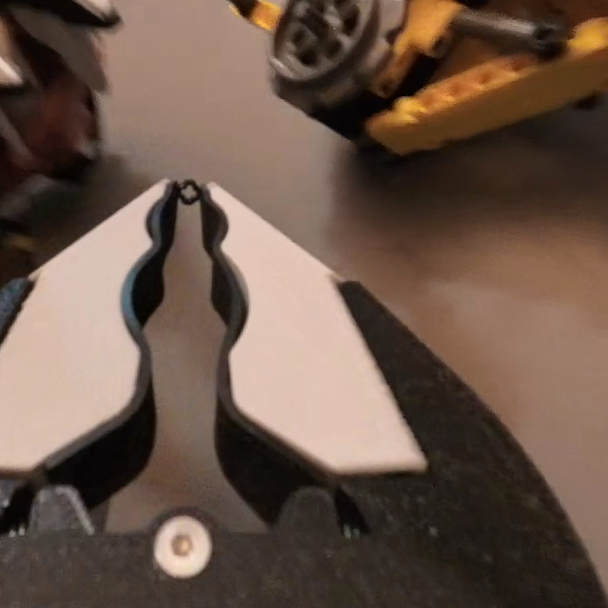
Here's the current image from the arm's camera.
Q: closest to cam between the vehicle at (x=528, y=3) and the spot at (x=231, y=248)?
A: The spot at (x=231, y=248).
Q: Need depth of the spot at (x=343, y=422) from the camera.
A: 0.075 m.
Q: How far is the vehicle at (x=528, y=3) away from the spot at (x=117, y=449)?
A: 0.180 m.
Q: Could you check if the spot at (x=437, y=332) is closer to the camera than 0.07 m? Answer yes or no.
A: No.
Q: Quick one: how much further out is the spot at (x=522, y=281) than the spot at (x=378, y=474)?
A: 0.111 m.
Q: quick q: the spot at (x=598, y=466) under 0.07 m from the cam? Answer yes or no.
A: No.
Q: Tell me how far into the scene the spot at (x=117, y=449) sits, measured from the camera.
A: 0.068 m.
